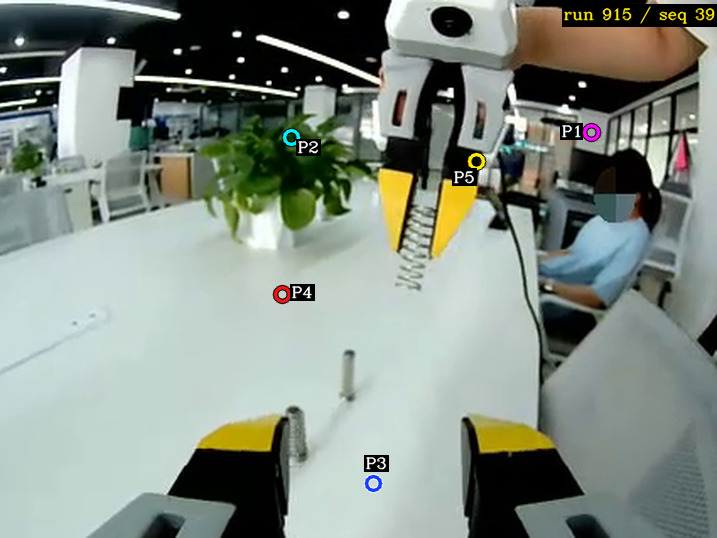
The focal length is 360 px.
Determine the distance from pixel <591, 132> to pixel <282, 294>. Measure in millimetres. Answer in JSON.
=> {"value_mm": 6647}
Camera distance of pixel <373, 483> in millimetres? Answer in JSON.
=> {"value_mm": 257}
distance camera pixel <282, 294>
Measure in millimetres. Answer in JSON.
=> {"value_mm": 584}
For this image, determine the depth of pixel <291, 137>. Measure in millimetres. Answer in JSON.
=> {"value_mm": 675}
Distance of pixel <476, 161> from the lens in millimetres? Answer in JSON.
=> {"value_mm": 201}
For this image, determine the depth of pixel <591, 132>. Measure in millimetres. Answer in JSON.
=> {"value_mm": 5059}
